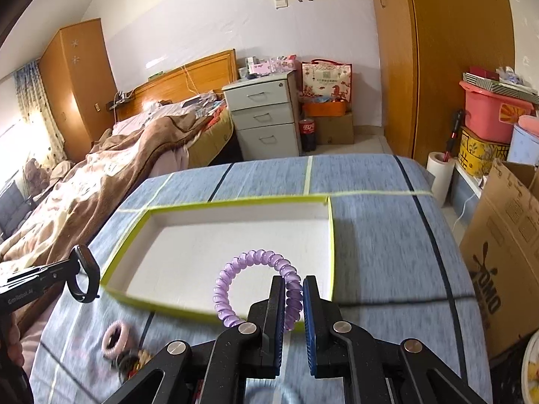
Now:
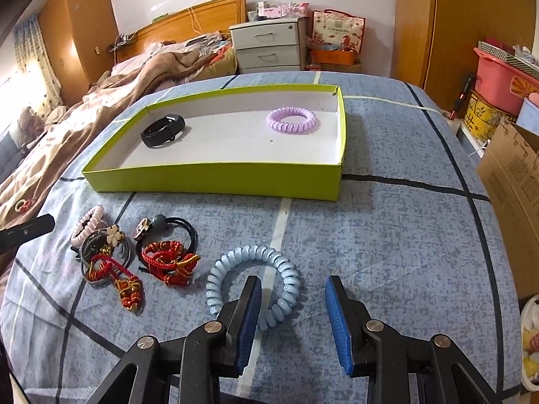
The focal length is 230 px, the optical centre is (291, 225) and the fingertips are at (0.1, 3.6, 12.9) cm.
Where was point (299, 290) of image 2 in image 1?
out of view
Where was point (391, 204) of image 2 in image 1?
[375, 330]
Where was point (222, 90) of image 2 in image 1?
[218, 199]
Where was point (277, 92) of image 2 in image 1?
[272, 205]
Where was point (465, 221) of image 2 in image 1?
[444, 330]
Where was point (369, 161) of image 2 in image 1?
[359, 282]
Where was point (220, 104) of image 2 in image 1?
[219, 216]
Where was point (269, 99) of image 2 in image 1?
[265, 211]
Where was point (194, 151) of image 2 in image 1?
[201, 274]
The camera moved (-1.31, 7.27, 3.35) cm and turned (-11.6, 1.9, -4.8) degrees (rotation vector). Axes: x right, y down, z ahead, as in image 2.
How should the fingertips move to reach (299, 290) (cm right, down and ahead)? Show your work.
Match in image 1: out of view, so can't triangulate
Depth ≈ 12.5 cm
Right of the camera = (x − centre x) × depth / focal length = (299 − 291) × 12.5 / 230 = 0.4 cm
Down from the camera = (y − centre y) × depth / focal length = (290 − 225) × 12.5 / 230 = 3.5 cm
From the fingertips = (right, down, depth) − fingertips = (0.4, 3.5, 12.5) − (0.1, 3.6, 12.9) = (0.3, -0.1, -0.4) cm
Is that point where the fingertips would close? yes
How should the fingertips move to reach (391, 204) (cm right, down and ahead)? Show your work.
Match in image 1: (375, 330)
Lens distortion: too large to triangulate
Depth ≈ 15.6 cm
Right of the camera ≈ 7.3 cm
Down from the camera ≈ -1.5 cm
From the fingertips = (right, down, depth) − fingertips = (7.3, -1.5, 15.6) − (0.1, 3.6, 12.9) = (7.2, -5.1, 2.7) cm
Is that point where the fingertips would close? no
